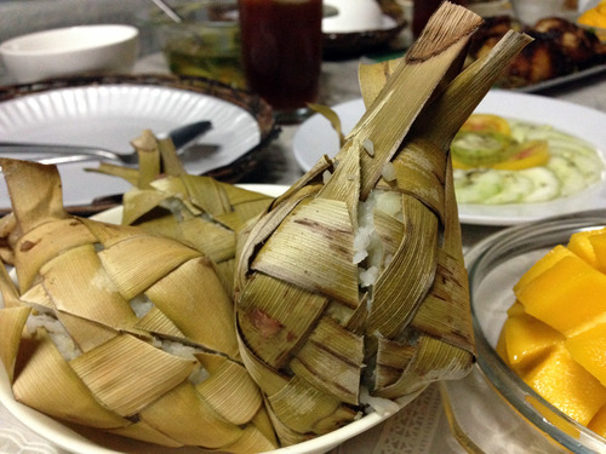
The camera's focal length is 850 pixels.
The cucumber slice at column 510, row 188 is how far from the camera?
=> around 26.0 inches
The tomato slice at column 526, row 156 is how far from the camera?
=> around 28.3 inches
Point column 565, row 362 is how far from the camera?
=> around 18.1 inches
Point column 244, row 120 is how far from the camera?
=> around 27.5 inches
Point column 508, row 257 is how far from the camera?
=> around 21.1 inches
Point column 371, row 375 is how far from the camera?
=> around 16.2 inches
